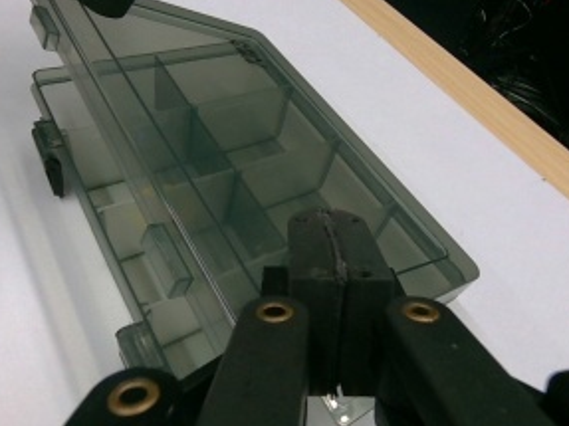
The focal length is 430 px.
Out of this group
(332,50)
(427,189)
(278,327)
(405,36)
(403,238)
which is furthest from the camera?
(405,36)

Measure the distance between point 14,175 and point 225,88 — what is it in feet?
0.400

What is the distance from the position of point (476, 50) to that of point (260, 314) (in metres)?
1.787

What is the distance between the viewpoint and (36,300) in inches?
7.34

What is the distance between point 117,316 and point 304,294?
139mm

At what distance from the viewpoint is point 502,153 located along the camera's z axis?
331 mm

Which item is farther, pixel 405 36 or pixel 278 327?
pixel 405 36

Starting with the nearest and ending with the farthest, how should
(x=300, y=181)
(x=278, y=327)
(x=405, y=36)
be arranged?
(x=278, y=327) → (x=300, y=181) → (x=405, y=36)

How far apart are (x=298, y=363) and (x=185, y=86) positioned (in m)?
0.213

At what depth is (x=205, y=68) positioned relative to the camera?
9.99 inches

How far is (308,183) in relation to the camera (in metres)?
0.249

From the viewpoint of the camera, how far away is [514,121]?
404mm

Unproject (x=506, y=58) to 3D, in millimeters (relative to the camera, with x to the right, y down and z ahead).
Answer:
(861, -599, 1665)

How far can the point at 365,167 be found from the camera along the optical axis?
222 mm

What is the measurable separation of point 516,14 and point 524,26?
5.9cm

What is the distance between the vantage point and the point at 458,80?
0.431 metres

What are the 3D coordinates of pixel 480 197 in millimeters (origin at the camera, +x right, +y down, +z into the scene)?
(134, -11, 293)

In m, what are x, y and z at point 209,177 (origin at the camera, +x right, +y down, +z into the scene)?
(-0.034, -0.016, 0.195)

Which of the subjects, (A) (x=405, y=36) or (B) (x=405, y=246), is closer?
(B) (x=405, y=246)

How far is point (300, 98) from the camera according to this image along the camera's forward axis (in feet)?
0.818

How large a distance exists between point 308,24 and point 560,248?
0.277 meters

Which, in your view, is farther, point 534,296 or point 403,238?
point 534,296

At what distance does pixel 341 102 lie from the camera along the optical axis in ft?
1.080
